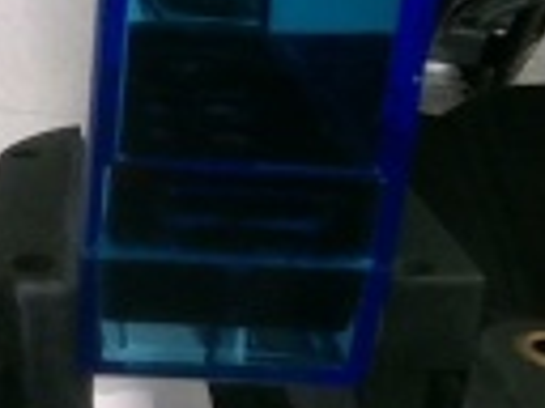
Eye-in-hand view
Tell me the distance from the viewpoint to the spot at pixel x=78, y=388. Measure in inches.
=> 3
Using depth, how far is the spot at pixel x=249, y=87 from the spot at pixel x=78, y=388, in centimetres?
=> 3
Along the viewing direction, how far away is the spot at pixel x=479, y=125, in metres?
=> 0.37
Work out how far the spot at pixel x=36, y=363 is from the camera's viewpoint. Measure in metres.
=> 0.08
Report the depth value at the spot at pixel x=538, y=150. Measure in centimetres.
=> 35
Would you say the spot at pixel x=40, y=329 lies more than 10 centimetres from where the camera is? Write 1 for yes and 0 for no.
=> 0
